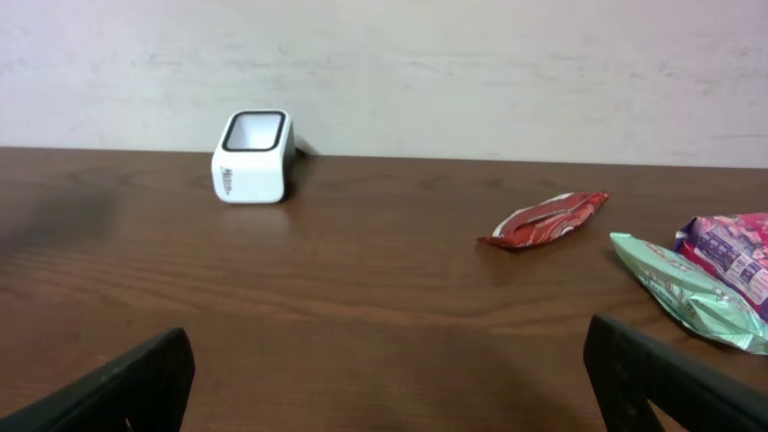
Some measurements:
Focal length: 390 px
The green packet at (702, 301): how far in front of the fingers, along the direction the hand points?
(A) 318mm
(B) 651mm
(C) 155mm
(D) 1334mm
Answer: (C) 155mm
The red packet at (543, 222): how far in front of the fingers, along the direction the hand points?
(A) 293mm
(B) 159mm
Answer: (A) 293mm
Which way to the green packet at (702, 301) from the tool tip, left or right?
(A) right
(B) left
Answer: (A) right
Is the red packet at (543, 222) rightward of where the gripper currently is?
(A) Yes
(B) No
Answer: (A) Yes
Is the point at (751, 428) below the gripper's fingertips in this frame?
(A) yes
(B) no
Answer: (A) yes
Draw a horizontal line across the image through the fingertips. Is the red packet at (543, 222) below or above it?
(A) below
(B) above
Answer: (B) above
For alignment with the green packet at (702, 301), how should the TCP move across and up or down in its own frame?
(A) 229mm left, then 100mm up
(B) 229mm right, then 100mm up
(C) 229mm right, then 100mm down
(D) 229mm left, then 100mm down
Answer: (C) 229mm right, then 100mm down
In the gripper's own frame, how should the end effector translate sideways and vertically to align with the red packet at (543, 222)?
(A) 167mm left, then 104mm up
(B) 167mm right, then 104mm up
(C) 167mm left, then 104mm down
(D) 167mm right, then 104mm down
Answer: (D) 167mm right, then 104mm down
